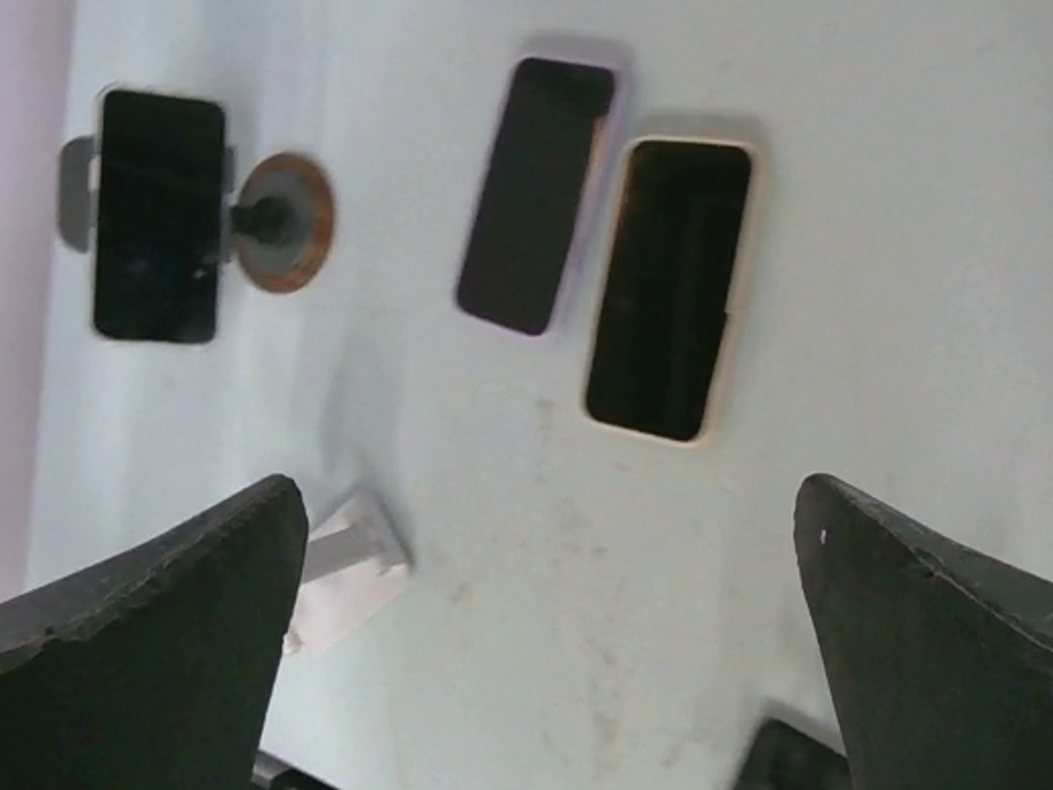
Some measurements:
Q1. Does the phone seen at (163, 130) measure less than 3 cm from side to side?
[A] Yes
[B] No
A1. B

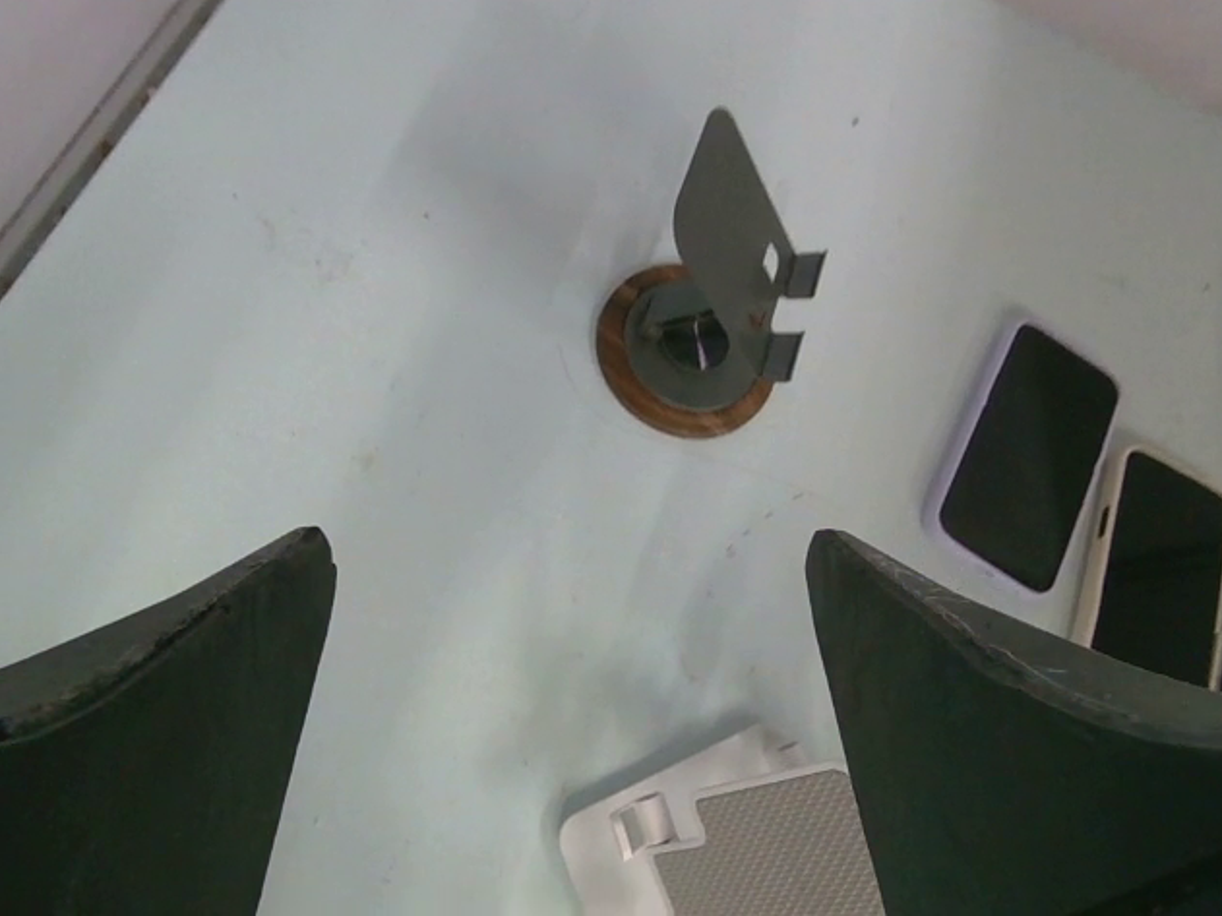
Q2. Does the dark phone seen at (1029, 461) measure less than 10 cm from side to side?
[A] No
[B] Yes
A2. B

